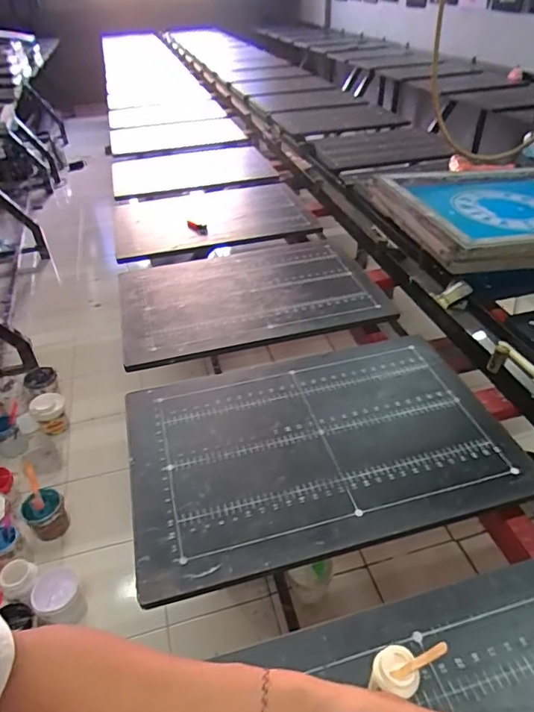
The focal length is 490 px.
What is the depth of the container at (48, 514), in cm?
158.6
